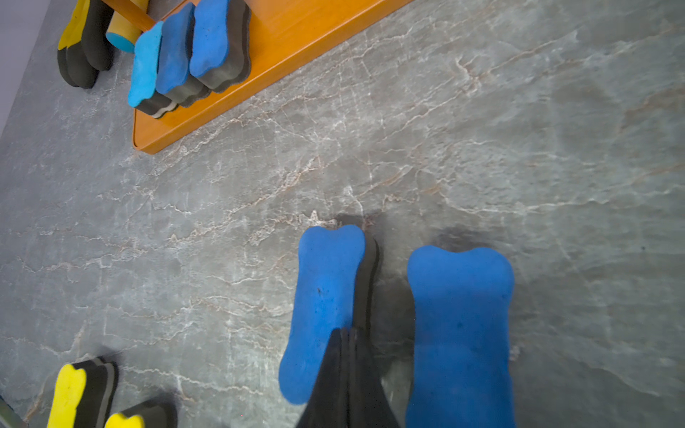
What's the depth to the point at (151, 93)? Close to 18.7 cm.
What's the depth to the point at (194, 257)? Close to 17.6 cm.
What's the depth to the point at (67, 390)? Close to 17.2 cm.
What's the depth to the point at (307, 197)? Close to 14.9 cm.
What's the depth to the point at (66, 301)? Close to 23.1 cm.
